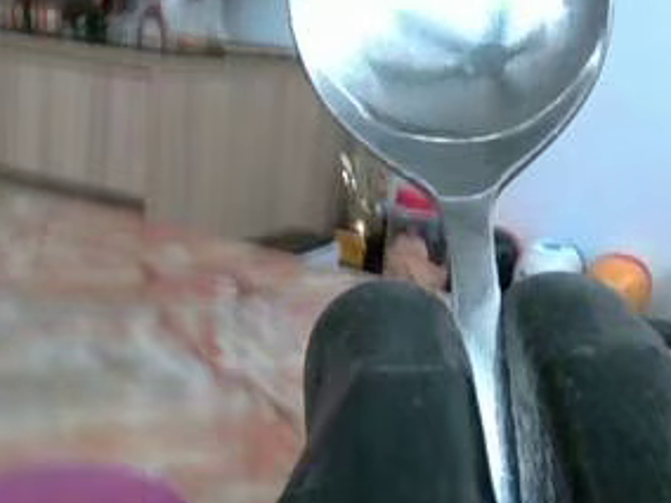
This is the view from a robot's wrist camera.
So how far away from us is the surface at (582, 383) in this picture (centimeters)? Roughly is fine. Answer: Looks like 7 centimeters.
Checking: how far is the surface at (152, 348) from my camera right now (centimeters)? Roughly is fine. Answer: About 66 centimeters from the camera.
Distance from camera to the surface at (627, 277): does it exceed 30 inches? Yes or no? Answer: Yes
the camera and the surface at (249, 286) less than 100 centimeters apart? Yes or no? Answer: Yes
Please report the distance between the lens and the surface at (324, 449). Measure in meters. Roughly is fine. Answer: Depth: 0.07 meters.
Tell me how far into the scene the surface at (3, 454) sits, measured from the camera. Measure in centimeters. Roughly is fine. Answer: I'd say 48 centimeters.
